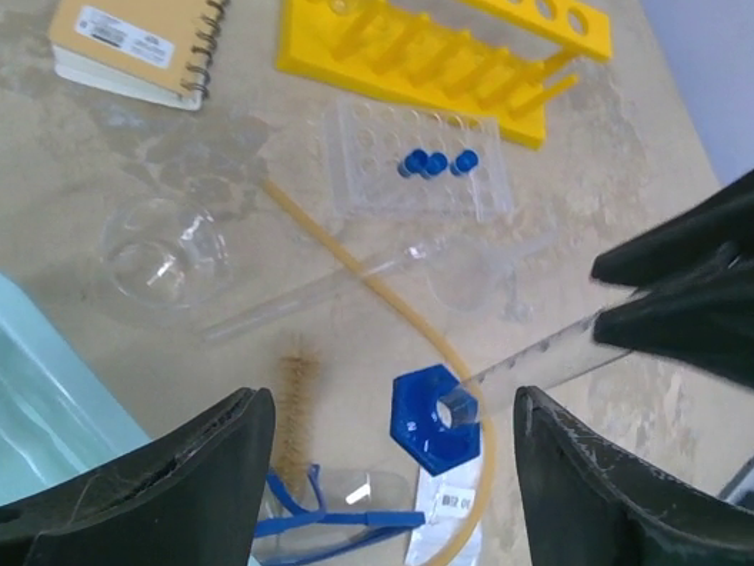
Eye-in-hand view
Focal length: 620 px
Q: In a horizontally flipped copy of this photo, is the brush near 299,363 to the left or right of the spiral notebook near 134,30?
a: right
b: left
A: b
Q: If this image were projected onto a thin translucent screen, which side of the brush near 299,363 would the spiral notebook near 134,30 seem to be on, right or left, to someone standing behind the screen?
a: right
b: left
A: a
